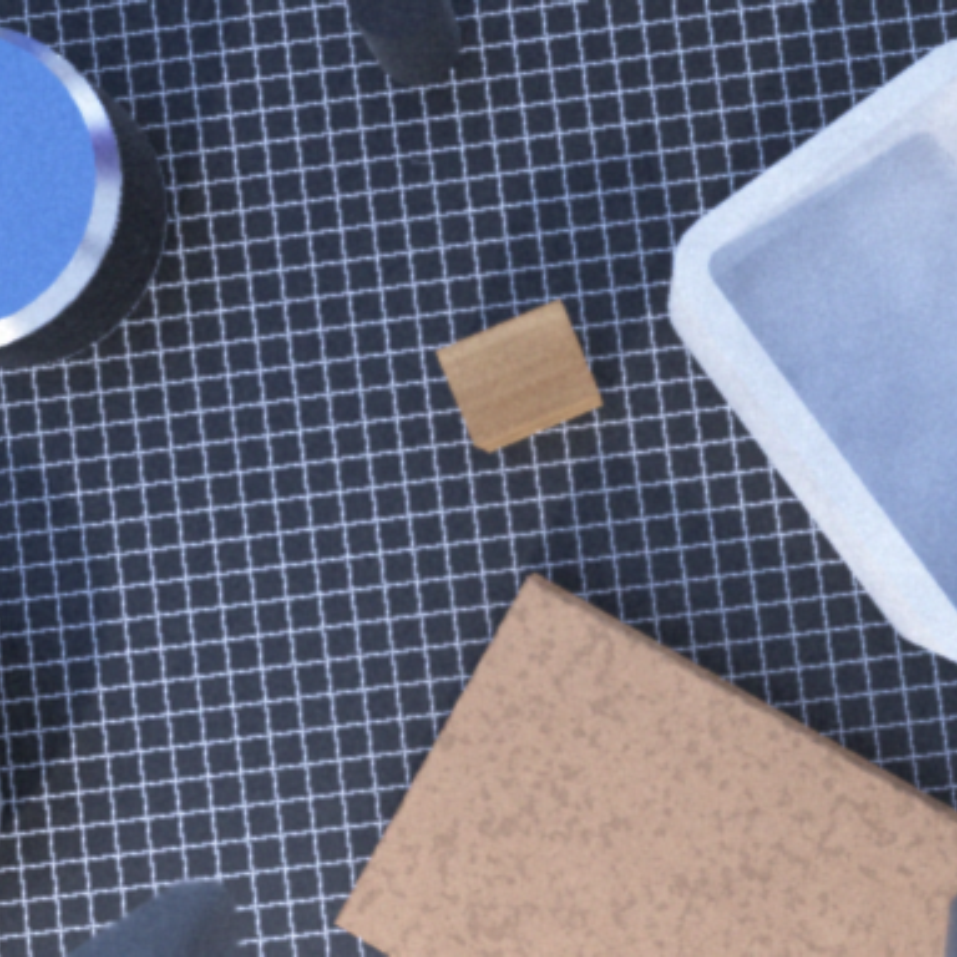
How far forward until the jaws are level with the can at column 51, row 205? 20.6 cm.
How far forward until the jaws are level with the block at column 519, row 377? 19.8 cm.
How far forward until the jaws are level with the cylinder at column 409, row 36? 22.2 cm.
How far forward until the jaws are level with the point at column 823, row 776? 17.3 cm.
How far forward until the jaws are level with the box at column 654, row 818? 17.1 cm.
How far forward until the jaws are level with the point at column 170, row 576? 21.3 cm.
